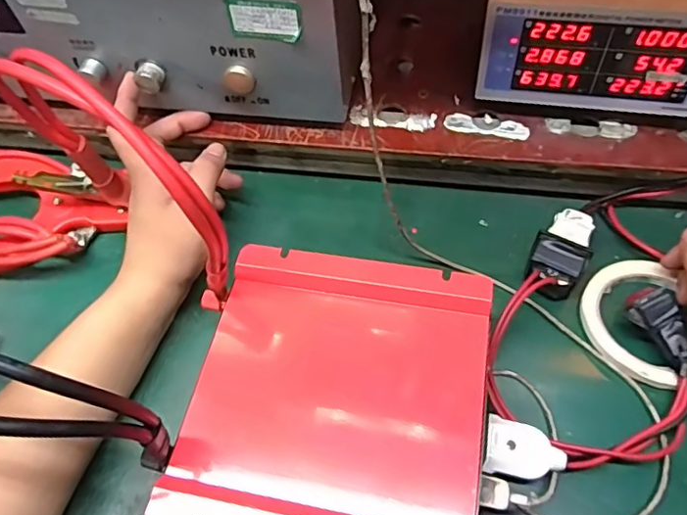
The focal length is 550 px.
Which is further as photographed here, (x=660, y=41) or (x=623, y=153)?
(x=623, y=153)

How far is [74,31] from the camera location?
402mm

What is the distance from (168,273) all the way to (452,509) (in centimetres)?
23.4

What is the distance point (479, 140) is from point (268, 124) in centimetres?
17.2

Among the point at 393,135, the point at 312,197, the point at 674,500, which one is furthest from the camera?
the point at 312,197

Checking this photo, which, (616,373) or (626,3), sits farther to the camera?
(616,373)

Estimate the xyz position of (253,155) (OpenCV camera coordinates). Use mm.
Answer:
(-79, -92, 483)

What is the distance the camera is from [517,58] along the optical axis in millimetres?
386

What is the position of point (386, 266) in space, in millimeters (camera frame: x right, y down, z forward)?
(29, 5, 363)

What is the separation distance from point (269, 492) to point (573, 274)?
9.58 inches

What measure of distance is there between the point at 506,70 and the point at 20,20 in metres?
0.36

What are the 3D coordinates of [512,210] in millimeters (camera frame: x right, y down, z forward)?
(143, -41, 463)

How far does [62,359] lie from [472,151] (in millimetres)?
320

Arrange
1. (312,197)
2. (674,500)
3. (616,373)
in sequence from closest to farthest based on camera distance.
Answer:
(674,500)
(616,373)
(312,197)

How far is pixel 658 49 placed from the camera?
14.08 inches

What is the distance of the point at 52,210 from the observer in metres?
0.47

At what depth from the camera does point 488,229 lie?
458 millimetres

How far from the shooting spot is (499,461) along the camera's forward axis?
33.7 cm

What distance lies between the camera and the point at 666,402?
14.39 inches

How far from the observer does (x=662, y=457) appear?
34.7cm

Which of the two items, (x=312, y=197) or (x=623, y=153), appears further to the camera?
(x=312, y=197)

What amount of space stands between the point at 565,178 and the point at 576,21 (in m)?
0.13

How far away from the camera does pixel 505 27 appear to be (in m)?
0.37
